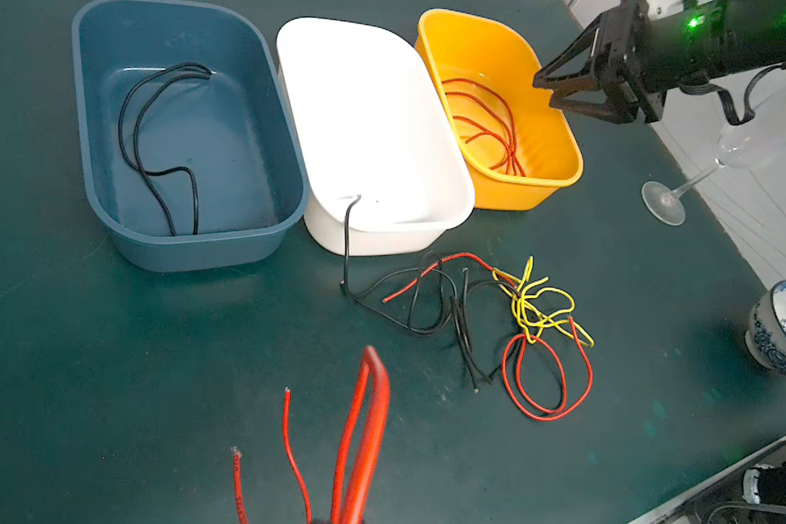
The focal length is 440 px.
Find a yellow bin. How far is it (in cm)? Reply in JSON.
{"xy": [468, 46], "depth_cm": 56.9}
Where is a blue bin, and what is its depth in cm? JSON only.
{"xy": [217, 127], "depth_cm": 43.4}
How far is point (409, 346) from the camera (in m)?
0.40
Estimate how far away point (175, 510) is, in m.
0.29
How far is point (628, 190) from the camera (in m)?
0.59
